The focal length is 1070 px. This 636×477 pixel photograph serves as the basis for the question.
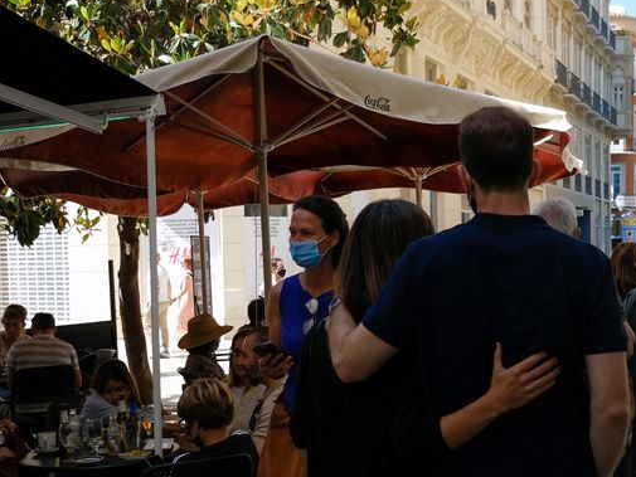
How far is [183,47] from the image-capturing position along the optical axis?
9769 millimetres

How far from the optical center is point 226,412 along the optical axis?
4736mm

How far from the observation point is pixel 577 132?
1826 inches

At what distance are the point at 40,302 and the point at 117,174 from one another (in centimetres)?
1651

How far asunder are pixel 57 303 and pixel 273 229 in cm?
496

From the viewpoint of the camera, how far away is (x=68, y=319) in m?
23.6

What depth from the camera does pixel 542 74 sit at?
3765 centimetres

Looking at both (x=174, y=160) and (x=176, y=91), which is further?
(x=174, y=160)

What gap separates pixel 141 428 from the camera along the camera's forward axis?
5.82 meters

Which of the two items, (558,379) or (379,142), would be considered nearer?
(558,379)

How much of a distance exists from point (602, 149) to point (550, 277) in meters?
52.8

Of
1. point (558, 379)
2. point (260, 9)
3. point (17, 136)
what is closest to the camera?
point (558, 379)

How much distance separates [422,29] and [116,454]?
22197 millimetres

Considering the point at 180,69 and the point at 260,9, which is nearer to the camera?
the point at 180,69

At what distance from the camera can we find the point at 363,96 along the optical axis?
5645 mm

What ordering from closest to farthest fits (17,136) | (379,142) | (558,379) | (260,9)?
(558,379) → (17,136) → (379,142) → (260,9)

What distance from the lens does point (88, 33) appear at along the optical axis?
33.8ft

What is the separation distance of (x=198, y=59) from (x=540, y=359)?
11.3ft

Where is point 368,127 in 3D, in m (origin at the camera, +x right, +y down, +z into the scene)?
(0.36, -0.78, 7.57)

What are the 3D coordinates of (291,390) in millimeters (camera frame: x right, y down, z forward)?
(-106, 621, 4362)

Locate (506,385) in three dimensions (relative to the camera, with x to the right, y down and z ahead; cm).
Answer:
(44, 34, 245)

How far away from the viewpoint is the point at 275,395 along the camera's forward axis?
4.70 meters

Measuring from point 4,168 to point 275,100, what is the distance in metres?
2.91
